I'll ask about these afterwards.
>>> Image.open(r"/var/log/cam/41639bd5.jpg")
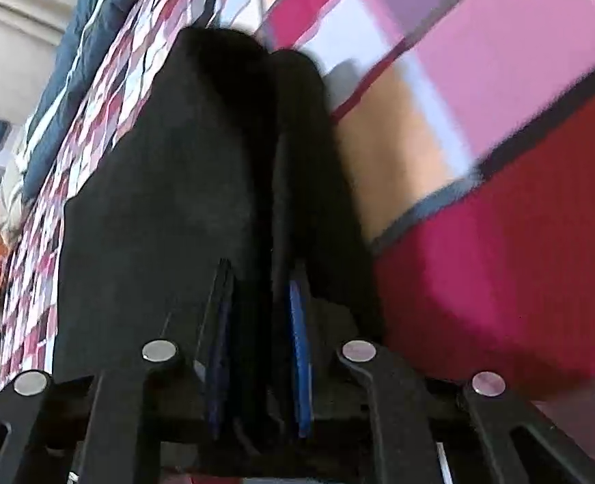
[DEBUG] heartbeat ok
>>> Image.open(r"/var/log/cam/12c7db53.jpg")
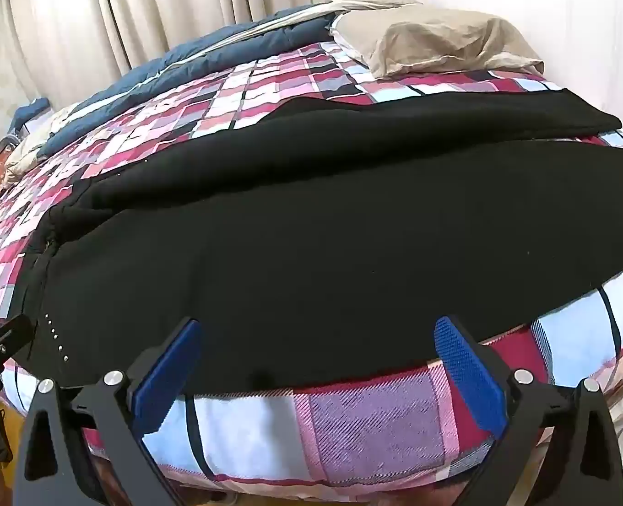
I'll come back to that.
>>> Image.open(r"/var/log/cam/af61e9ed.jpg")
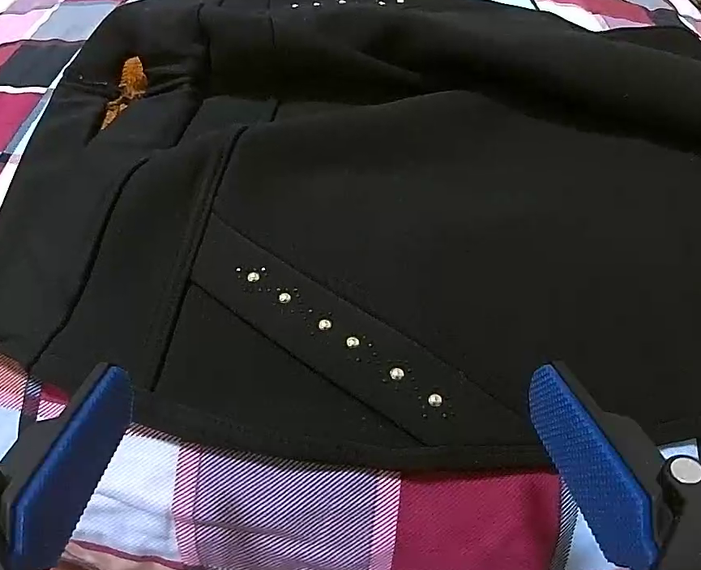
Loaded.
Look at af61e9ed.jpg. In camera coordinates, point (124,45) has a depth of 230 mm.
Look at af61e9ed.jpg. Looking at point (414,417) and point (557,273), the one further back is point (557,273).
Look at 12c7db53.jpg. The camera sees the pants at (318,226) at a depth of 181 mm.
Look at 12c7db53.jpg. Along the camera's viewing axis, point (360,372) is 123 mm out.
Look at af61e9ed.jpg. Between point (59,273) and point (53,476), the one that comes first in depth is point (53,476).
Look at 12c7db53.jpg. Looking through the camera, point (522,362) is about 105 mm away.
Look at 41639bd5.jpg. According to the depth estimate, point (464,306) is 108 mm from the camera.
